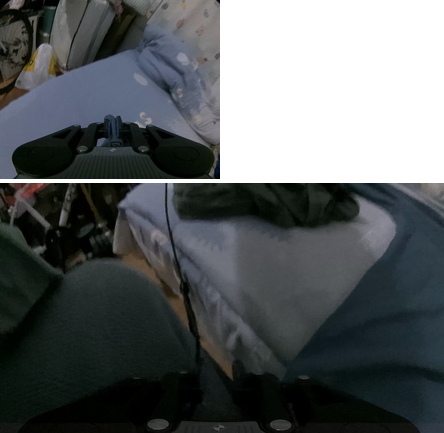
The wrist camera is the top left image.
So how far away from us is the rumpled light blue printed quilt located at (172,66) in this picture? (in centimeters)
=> Roughly 56.1 centimeters.
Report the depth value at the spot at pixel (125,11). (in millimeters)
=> Roughly 666 millimeters.
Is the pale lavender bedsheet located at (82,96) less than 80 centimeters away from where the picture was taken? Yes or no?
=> Yes.
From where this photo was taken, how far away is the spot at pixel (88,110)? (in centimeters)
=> Roughly 30.5 centimeters.
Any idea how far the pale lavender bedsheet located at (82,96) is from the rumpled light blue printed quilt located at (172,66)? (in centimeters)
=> Roughly 56.4 centimeters.
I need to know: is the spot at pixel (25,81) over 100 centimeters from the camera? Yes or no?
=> No.
